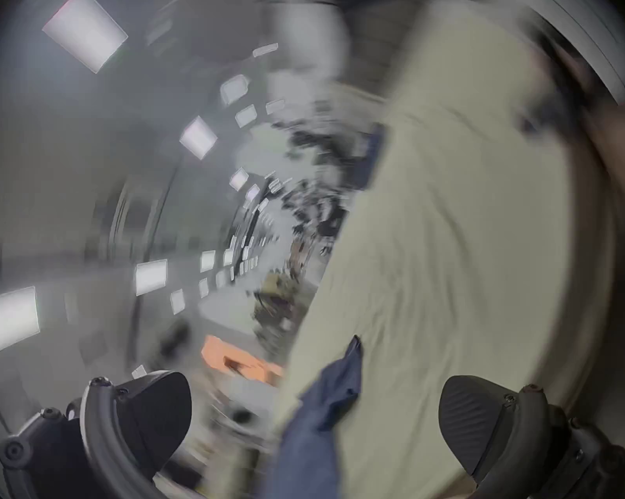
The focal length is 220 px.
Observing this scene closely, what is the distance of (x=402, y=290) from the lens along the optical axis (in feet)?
1.23

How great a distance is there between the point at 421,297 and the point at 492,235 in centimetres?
14.9

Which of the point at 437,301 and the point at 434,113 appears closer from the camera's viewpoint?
the point at 437,301

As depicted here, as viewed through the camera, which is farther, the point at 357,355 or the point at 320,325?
the point at 320,325

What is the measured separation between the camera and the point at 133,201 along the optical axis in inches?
108.08

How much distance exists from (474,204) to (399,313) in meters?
0.22

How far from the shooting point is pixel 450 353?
0.21 meters

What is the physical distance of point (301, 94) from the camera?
287.5 cm

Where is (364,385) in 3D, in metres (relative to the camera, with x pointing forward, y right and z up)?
(0.350, 0.095, -0.248)

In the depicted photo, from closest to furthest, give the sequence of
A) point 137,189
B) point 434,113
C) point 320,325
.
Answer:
point 434,113 < point 320,325 < point 137,189

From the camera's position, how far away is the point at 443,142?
0.36 m

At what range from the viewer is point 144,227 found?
3.23 meters

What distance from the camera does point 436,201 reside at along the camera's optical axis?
0.35 metres

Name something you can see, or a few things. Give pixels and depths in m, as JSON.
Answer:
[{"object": "blue shirt", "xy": [314, 434], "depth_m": 0.373}]

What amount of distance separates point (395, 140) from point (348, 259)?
47.4cm

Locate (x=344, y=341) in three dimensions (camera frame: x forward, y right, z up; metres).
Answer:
(0.536, 0.084, -0.236)

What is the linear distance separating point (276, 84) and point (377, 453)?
3.79 metres

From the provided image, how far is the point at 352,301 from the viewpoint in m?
0.61
